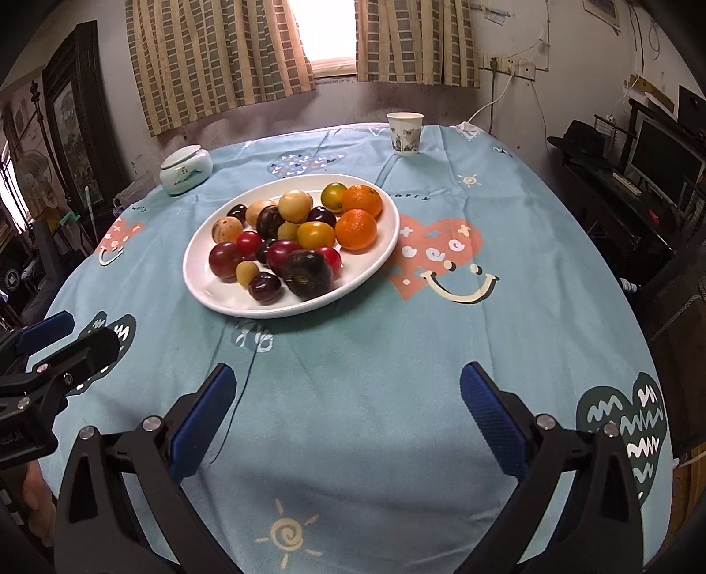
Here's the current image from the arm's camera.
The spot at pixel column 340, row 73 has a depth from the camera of 33.6 inches.
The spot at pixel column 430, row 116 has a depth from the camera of 37.3 inches.
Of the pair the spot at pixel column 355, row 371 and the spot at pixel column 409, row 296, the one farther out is the spot at pixel column 409, row 296.
